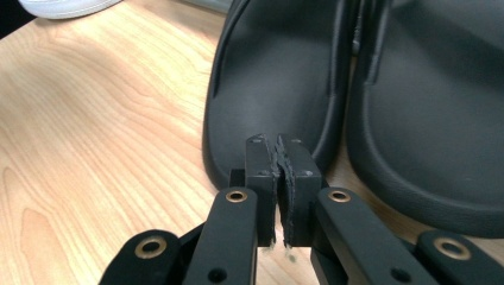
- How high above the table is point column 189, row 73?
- It's 0in up.
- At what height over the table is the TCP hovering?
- I'd estimate 2in.
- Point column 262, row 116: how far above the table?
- Its height is 1in.
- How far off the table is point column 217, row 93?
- It's 1in up.
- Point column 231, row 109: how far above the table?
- Its height is 1in.
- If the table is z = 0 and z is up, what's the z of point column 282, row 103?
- It's 1in up.
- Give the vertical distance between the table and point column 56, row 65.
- It's 0in up.
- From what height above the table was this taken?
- The camera is at 6in.
